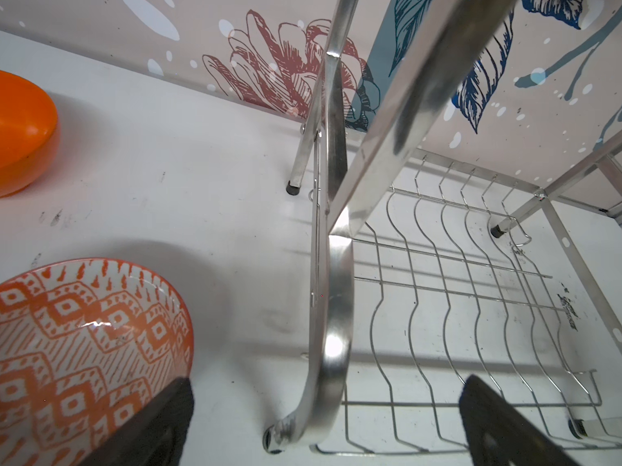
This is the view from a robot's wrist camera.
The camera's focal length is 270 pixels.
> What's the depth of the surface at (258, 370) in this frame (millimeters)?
I'd say 222 millimeters.
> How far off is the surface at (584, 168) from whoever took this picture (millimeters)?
The depth is 292 millimeters.
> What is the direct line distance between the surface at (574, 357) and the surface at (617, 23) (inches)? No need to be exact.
About 16 inches apart.
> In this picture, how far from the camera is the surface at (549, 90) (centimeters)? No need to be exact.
Looks like 41 centimeters.
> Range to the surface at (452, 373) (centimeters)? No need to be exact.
I'd estimate 26 centimeters.
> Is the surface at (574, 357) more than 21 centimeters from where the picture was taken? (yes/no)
Yes
